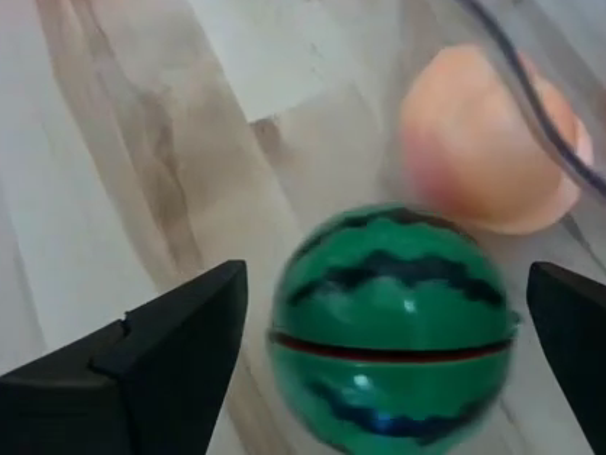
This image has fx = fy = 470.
In a mirrored copy of the camera image, which side of the striped dark-green melon would the peach-coloured fruit seen at (x=489, y=136) appear on: right or left? -> left
Is the striped dark-green melon's pixel column index in the image higher than the peach-coloured fruit seen at (x=489, y=136)'s? -> no
